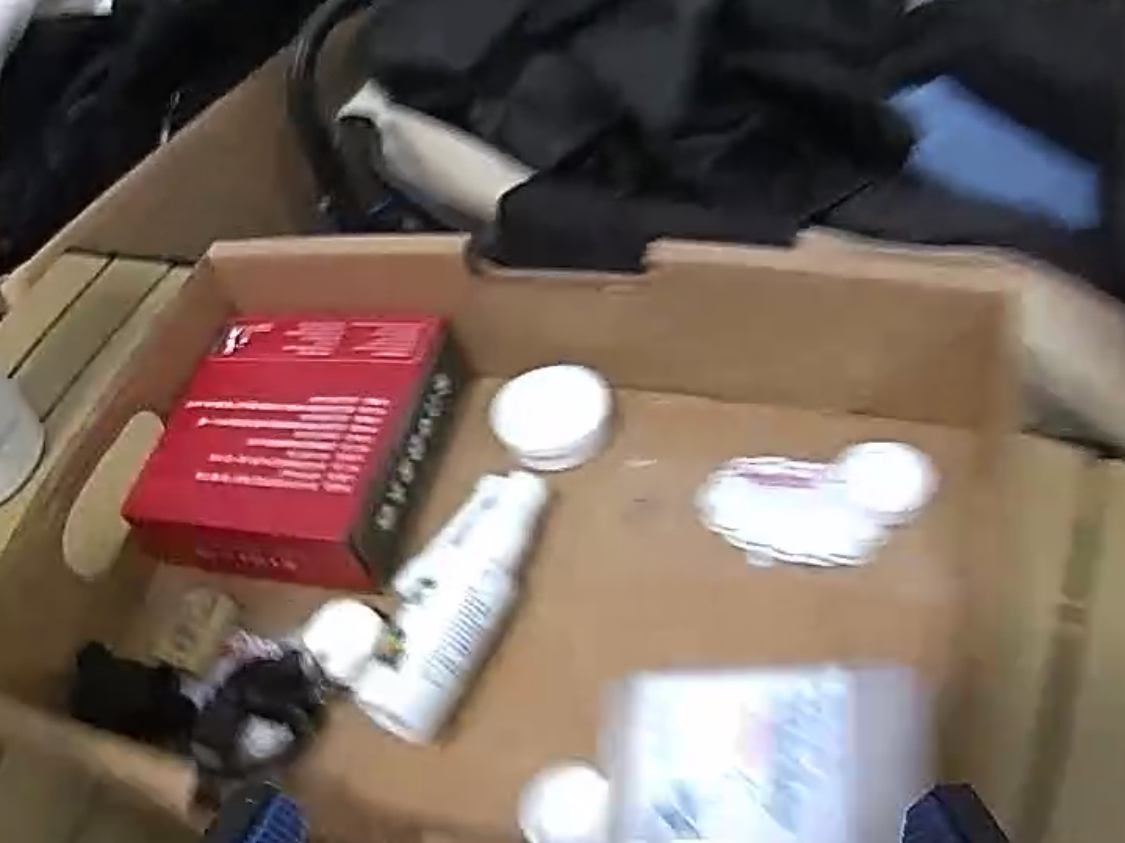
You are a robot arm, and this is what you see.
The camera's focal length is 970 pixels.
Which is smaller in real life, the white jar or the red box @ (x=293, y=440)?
The white jar.
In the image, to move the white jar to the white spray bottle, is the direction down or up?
Down.
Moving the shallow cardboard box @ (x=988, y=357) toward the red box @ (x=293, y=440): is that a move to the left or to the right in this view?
Left.
